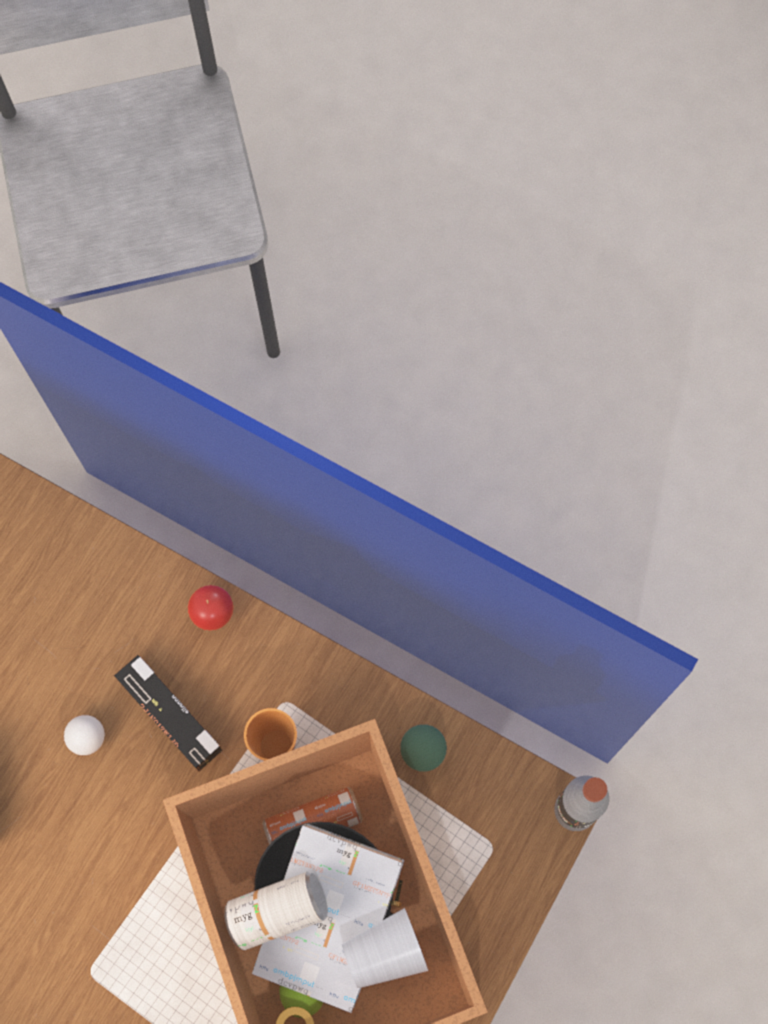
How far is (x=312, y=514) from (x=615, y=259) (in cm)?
114.2

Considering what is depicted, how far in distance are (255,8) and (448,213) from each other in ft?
2.21

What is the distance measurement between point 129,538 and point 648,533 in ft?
3.80

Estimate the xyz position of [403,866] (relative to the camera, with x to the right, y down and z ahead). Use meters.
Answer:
(0.028, 0.500, 2.101)

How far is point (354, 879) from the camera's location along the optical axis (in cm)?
196.9

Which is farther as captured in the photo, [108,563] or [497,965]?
[108,563]

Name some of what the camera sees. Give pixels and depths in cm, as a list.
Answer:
- cup [270,734]: 215.9 cm

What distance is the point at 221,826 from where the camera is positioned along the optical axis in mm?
2120

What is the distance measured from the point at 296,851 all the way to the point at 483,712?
3.070 feet

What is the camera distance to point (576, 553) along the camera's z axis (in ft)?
9.71

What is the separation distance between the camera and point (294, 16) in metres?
3.35

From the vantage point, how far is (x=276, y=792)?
2.13 meters

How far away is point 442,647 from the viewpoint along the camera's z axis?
2.70 m

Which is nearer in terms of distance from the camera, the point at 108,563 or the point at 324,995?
the point at 324,995

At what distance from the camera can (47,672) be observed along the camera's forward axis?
2196 millimetres

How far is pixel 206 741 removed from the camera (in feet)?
6.96

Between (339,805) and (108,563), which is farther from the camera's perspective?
(108,563)

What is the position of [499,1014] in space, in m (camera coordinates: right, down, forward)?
(0.209, 0.910, 2.694)
